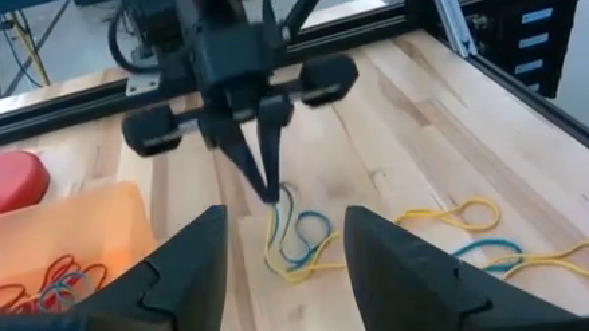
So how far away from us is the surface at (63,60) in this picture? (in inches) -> 119.3 inches
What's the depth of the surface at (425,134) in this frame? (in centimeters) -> 46.1 centimeters
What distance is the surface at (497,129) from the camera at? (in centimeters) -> 44.9 centimeters
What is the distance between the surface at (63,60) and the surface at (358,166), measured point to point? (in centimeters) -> 323.7 centimeters
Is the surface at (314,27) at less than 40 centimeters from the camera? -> no
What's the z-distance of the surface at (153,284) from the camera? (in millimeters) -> 64 millimeters
